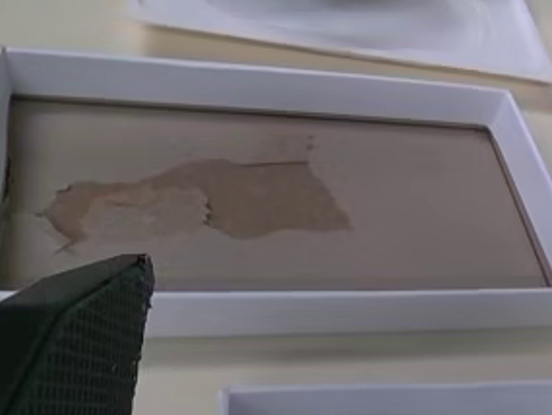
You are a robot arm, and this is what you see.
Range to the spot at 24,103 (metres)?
Estimated at 0.257m.

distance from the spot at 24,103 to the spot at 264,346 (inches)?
Around 4.6in, point to point.

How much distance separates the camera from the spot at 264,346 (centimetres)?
Approximately 20.8cm.

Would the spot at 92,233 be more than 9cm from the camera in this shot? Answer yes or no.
Yes

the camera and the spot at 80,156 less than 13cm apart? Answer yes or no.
No

